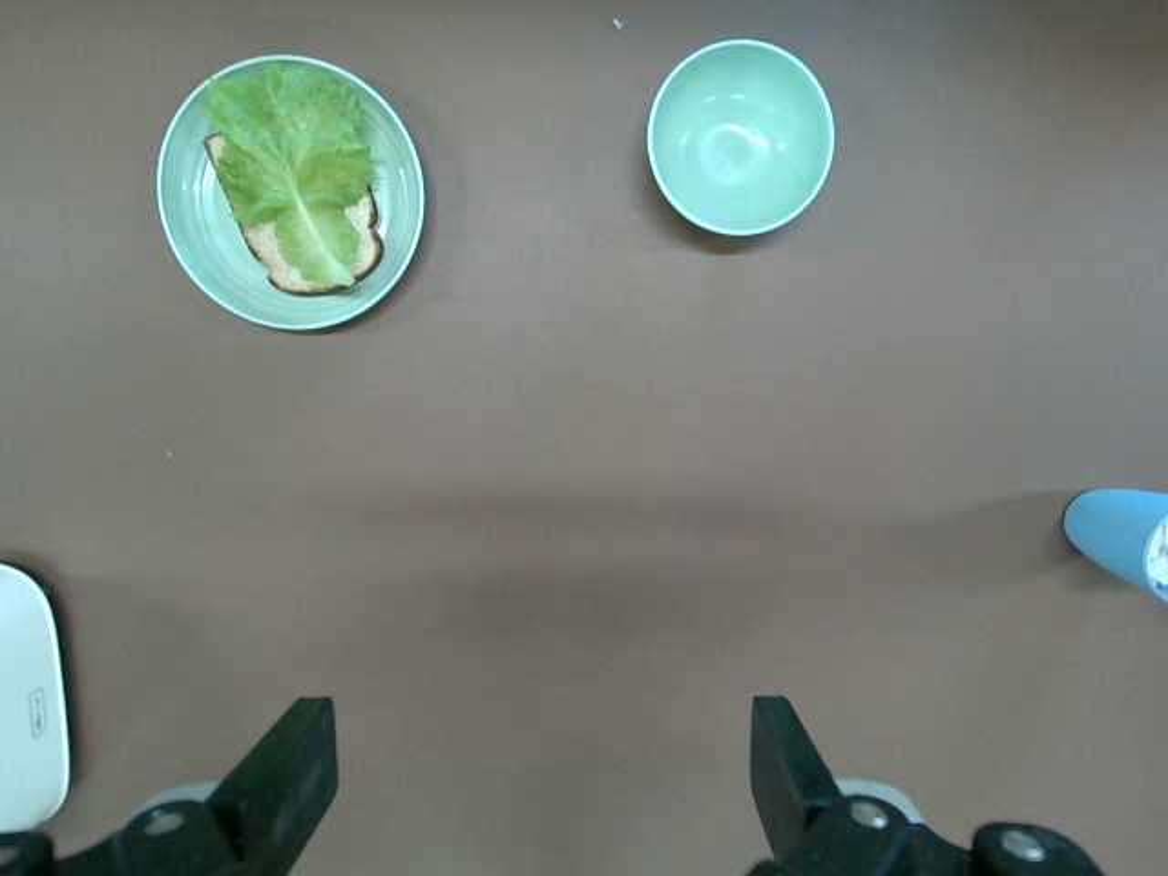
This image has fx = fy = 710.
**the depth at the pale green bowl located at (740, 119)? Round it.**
The pale green bowl located at (740, 119) sits about 21 in away.

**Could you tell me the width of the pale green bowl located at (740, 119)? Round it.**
5 in or so.

